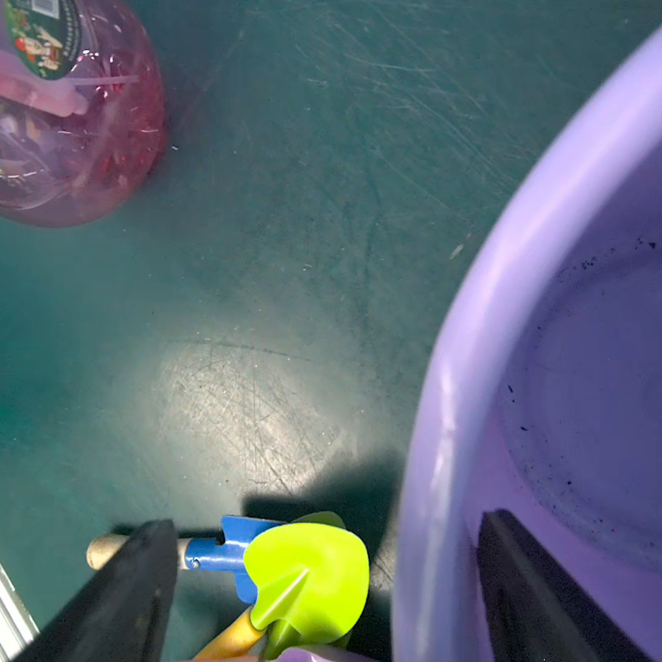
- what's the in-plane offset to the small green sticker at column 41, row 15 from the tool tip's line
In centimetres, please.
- Left 12.5 cm, then up 11.8 cm.
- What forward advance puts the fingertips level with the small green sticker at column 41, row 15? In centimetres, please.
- 15.5 cm.
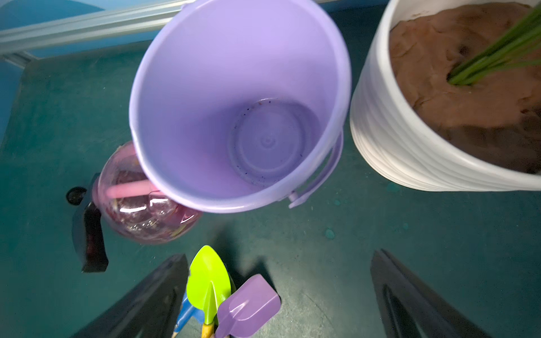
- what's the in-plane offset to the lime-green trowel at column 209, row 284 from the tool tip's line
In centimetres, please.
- Left 10.3 cm, then down 21.2 cm.
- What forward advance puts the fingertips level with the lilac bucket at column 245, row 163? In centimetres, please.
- 24.0 cm.
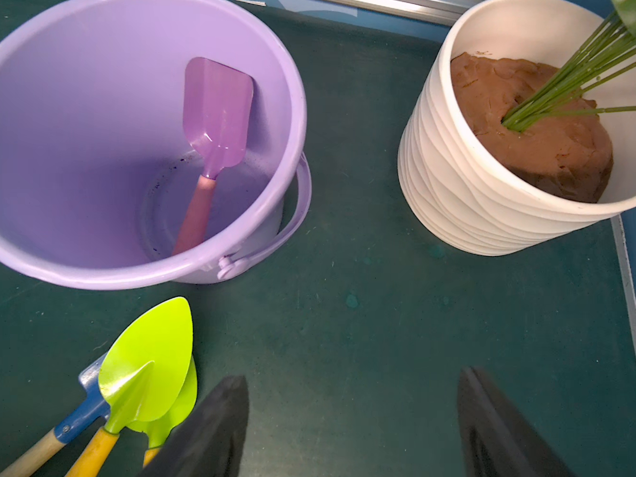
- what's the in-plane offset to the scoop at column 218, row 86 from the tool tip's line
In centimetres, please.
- Left 11.4 cm, then up 5.6 cm.
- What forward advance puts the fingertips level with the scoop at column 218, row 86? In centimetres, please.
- 24.3 cm.
